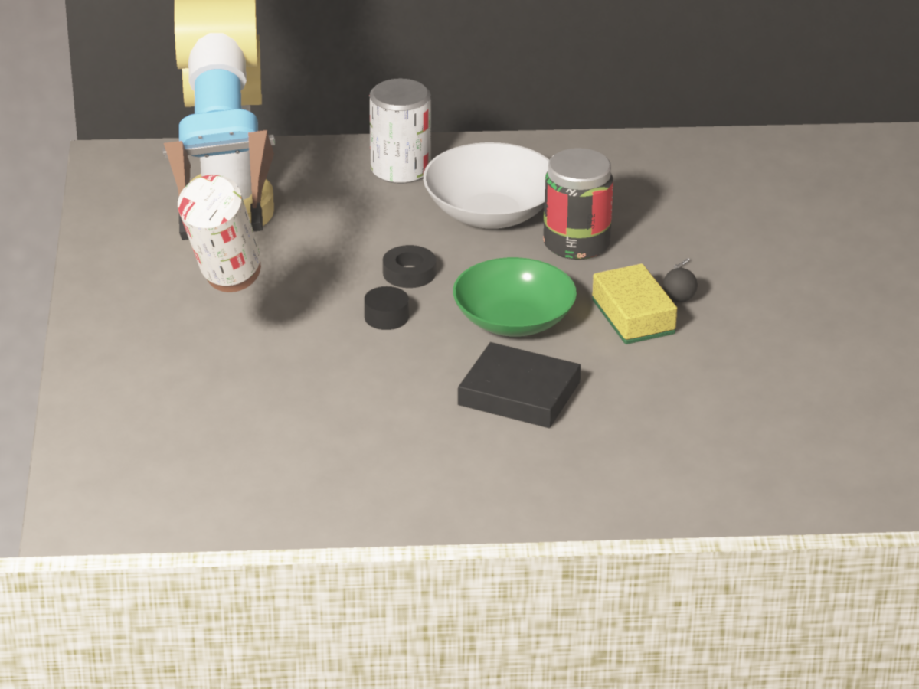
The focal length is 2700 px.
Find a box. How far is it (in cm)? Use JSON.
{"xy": [519, 384], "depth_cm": 292.1}
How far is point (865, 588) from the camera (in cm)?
244.5
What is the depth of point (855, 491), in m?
2.81
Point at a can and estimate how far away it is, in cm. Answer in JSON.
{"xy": [400, 130], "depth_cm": 325.6}
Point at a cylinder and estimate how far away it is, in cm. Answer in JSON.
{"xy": [386, 308], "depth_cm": 303.9}
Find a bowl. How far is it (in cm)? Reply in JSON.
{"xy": [488, 184], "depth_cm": 328.9}
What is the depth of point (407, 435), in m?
2.89
